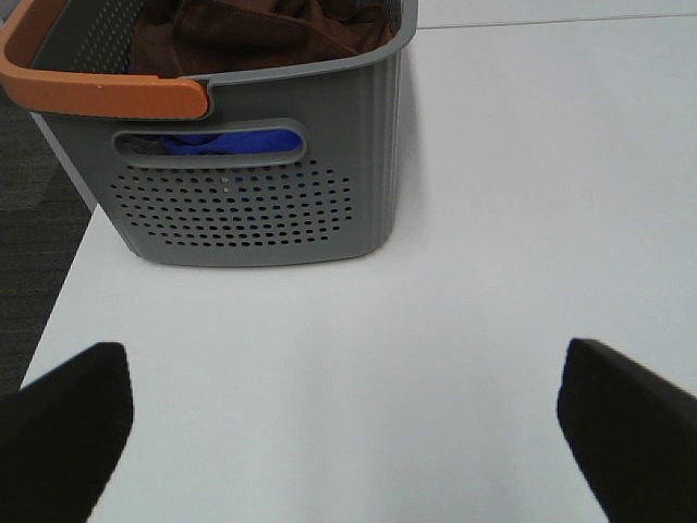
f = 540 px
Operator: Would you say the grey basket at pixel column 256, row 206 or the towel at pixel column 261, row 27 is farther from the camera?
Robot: The towel.
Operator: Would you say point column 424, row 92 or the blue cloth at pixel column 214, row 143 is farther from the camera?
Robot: Point column 424, row 92.
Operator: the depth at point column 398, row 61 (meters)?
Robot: Approx. 0.320 m.
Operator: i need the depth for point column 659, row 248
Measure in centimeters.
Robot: Approx. 43.9 cm.
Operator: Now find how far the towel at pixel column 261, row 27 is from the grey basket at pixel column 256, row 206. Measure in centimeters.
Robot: Approx. 17.4 cm.
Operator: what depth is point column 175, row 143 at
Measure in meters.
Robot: Approx. 0.351 m.
